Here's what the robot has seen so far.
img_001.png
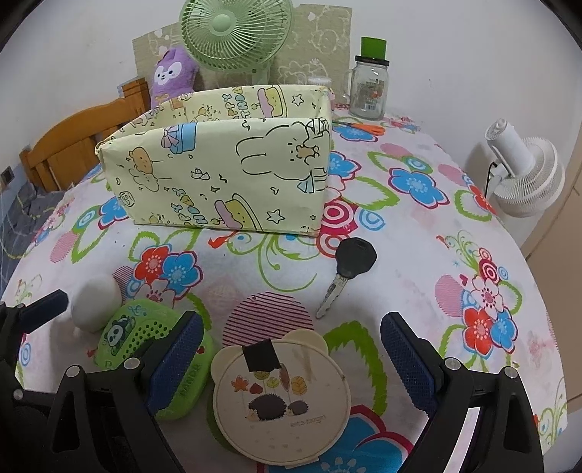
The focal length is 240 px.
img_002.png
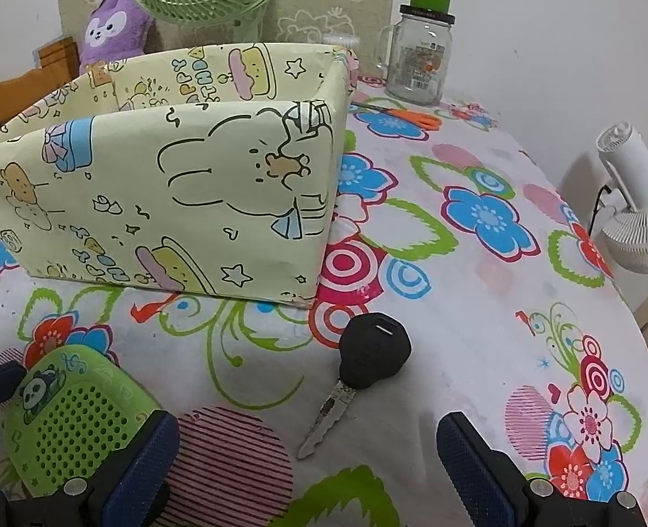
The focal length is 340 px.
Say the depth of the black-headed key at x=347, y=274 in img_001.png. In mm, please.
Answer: 165
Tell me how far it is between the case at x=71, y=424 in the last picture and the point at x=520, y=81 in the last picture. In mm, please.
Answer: 739
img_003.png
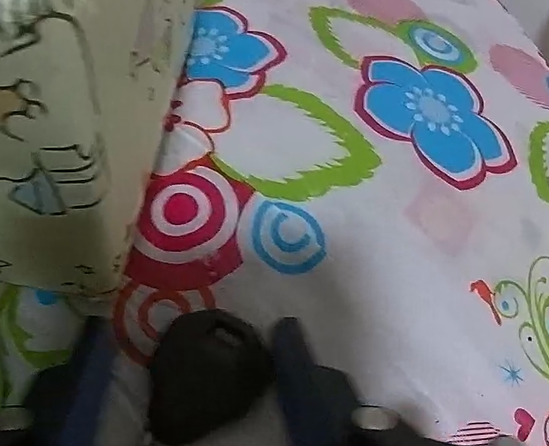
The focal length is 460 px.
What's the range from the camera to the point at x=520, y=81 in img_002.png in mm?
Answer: 493
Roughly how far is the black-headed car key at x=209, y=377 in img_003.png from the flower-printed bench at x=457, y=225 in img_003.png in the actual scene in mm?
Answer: 107
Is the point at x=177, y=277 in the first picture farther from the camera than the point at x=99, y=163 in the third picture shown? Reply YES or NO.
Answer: YES
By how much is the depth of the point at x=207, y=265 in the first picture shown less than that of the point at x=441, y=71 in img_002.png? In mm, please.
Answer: 210
